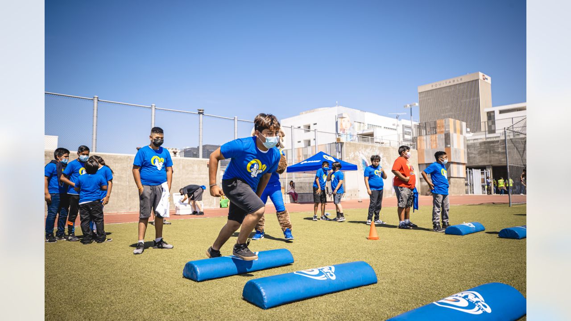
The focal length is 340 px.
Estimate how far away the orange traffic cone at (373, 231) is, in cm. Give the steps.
Endpoints: (372, 221), (378, 239)
True span ≈ 38.6 cm
Span in pixels = √((378 - 372)² + (239 - 221)²) = 19 px
Distance = focal length × true span / span in pixels = 340 × 38.6 / 19 = 690.7 cm
